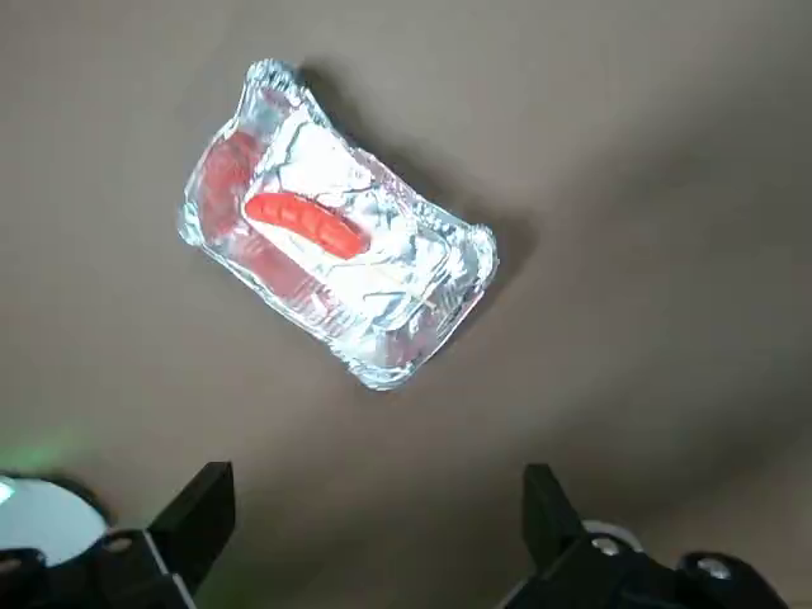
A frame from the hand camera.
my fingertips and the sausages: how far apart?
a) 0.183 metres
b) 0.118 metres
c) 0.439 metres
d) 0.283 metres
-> d
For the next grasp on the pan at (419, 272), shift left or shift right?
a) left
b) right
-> b
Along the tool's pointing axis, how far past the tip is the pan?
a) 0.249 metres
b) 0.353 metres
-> a
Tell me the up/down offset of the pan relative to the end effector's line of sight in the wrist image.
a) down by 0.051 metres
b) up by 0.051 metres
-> b
